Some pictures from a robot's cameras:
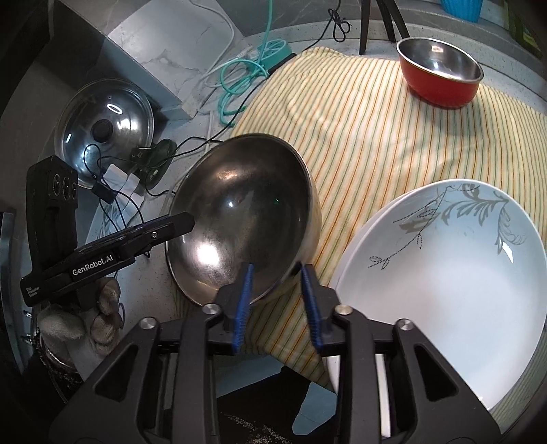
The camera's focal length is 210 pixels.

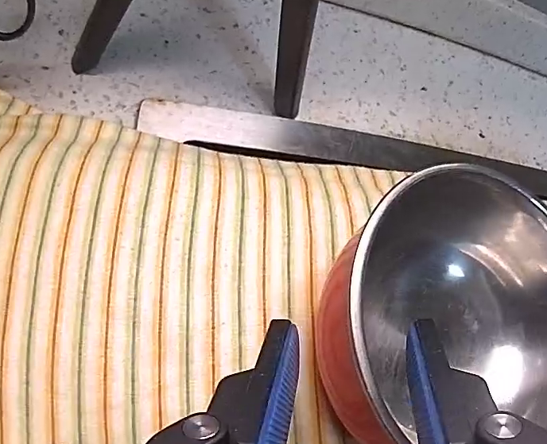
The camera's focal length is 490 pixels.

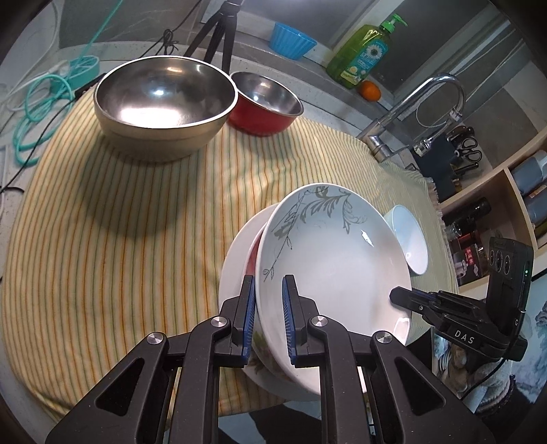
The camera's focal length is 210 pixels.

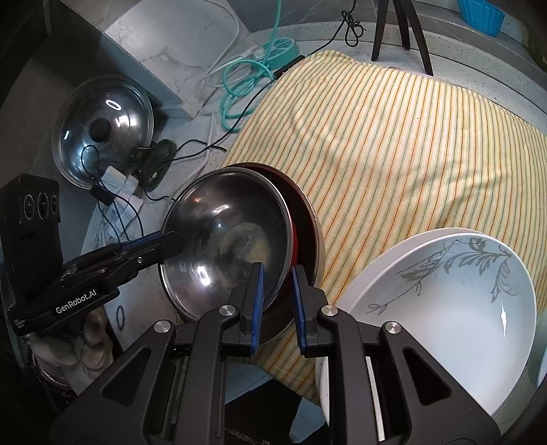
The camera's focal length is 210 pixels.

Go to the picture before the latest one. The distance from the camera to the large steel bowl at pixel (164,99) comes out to 0.19 m.
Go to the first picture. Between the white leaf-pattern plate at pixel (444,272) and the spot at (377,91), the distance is 0.22 m.
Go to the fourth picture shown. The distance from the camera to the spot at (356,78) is 0.24 m.
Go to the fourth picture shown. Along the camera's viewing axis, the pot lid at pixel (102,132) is 0.35 m out.
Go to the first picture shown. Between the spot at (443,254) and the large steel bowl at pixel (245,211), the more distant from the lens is the large steel bowl at pixel (245,211).
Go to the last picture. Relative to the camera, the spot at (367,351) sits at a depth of 0.06 m.
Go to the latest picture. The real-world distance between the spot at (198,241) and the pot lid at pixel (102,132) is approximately 0.45 m.
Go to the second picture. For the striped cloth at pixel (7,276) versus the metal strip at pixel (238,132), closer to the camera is the striped cloth.
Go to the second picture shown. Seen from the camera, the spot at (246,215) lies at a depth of 0.19 m.
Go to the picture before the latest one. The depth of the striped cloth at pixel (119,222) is 0.15 m.
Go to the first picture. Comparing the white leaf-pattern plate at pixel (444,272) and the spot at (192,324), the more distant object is the white leaf-pattern plate at pixel (444,272).
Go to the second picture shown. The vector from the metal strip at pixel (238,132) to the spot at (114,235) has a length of 0.09 m.
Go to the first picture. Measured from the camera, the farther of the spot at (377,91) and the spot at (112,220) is the spot at (112,220).
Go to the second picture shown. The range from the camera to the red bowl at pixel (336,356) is 0.14 m.
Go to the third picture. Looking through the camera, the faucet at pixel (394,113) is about 0.36 m away.
